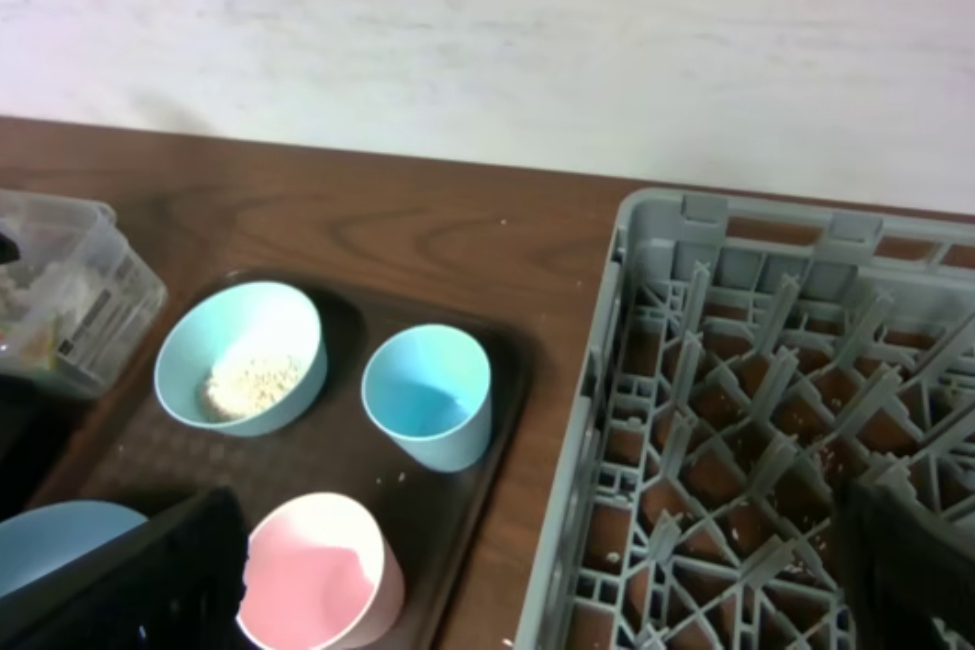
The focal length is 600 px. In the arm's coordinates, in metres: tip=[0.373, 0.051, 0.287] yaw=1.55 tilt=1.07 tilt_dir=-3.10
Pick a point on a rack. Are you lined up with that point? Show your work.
Rack: at (808, 412)
Spot straight below the gripper: below the image
Error right in the image ≈ 0.159 m
Error up in the image ≈ 0.158 m
Image right, in the arm's axes = (cos(yaw), sin(yaw)) = (cos(1.55), sin(1.55)) = (0.021, 1.000)
Image up, in the arm's axes = (-sin(yaw), cos(yaw)) = (-1.000, 0.021)
Move = error right * image right + error up * image up = 0.159 * (0.021, 1.000) + 0.158 * (-1.000, 0.021) = (-0.155, 0.162) m
Goal = tip + move = (0.373, 0.051) + (-0.155, 0.162) = (0.218, 0.213) m
Length of the move = sqrt((-0.155)^2 + 0.162^2) = 0.224 m
Lined up (within 0.02 m)? 0.224 >= 0.02, so no
